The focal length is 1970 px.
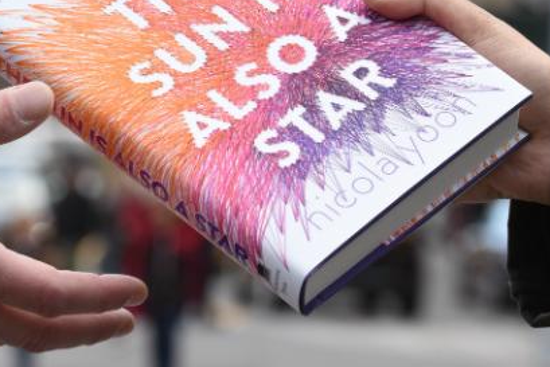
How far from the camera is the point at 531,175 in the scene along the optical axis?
226cm

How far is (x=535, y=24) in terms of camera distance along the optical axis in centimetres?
1725

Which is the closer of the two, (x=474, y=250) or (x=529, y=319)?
(x=529, y=319)

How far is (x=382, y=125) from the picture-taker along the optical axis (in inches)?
79.7

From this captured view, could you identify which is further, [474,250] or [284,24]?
[474,250]

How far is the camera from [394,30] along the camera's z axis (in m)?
2.20

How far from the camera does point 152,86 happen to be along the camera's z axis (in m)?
2.08

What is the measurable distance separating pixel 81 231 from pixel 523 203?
23074 millimetres

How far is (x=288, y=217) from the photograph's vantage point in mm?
1932

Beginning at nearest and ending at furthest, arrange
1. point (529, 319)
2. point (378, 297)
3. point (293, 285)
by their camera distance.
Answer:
1. point (293, 285)
2. point (529, 319)
3. point (378, 297)

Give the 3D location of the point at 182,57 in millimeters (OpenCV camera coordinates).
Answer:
(-99, -135, 2105)

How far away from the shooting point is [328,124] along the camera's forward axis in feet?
6.66

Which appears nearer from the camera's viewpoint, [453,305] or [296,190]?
[296,190]

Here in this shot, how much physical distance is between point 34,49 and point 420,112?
0.43 m

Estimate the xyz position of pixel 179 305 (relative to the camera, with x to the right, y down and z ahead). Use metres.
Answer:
(-0.85, 1.09, 17.54)

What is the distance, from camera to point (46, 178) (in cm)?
3300

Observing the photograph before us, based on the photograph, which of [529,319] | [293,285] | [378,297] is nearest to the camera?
[293,285]

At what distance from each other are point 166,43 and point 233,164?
0.64ft

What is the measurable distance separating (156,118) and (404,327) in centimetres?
2285

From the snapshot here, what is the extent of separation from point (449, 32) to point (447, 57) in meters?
0.10

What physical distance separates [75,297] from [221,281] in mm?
29608

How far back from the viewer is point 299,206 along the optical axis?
1.94m

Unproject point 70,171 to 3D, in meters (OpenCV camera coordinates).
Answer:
(-2.82, -0.17, 27.13)
